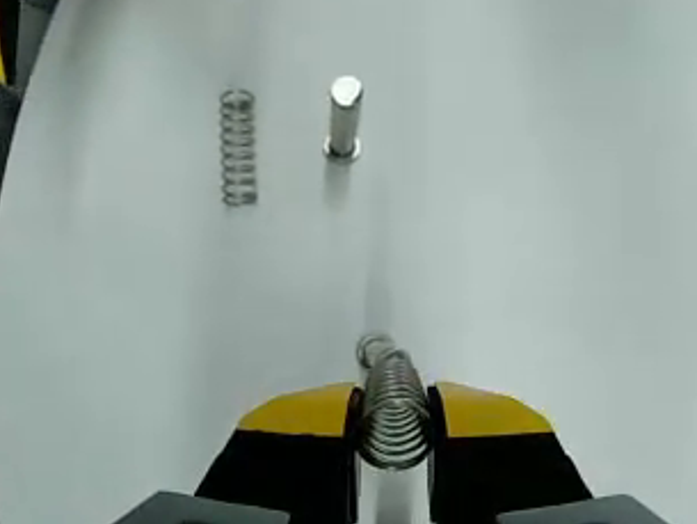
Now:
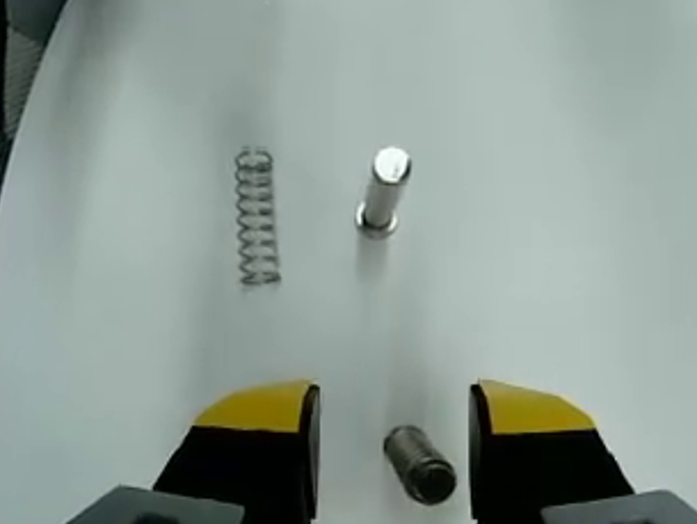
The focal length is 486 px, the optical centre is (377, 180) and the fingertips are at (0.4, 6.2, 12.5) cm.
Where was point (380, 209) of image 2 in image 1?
[344, 138]
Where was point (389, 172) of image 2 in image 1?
[344, 97]
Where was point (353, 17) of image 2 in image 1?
out of view
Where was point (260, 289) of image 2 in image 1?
[239, 209]
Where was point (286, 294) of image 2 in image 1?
[262, 213]
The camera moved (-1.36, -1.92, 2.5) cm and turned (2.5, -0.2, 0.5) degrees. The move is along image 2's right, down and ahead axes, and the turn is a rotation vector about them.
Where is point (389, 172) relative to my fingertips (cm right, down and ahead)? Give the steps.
In image 1: (344, 97)
Lens distortion: small
Without the rotation = (344, 97) rotated by (-2.5, 0.2, -0.5) degrees = (345, 119)
Shift in y = 119 − 172 = -53 px
Pixels from centre = 119 − 180 = -61 px
Depth = (focal length × move down − pixels from centre × move ahead) ÷ shift = (486 × (-1.92) − (-61) × 2.5) ÷ (-53) = (-933.12 − (-152.5)) ÷ (-53) = -780.62 ÷ (-53) = 14.7 cm
Right of the camera = (x − centre x) × depth ÷ focal length = (389 − 377) × 14.7 ÷ 486 = 0.4 cm
Down from the camera = (y − centre y) × depth ÷ focal length = (172 − 180) × 14.7 ÷ 486 = -0.2 cm
Offset = (right, down, depth) − fingertips = (0.4, -0.2, 14.7) − (0.4, 6.2, 12.5) = (0.0, -6.4, 2.2) cm
Is that point where the fingertips would close? no
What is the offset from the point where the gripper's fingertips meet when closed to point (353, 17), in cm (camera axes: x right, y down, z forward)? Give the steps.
In image 1: out of view, so can't triangulate
Depth ≈ 23.3 cm
Right of the camera ≈ -1.2 cm
Down from the camera ≈ -8.1 cm
Offset = (right, down, depth) − fingertips = (-1.2, -8.1, 23.3) − (0.4, 6.2, 12.5) = (-1.6, -14.3, 10.8) cm
Is that point where the fingertips would close? no
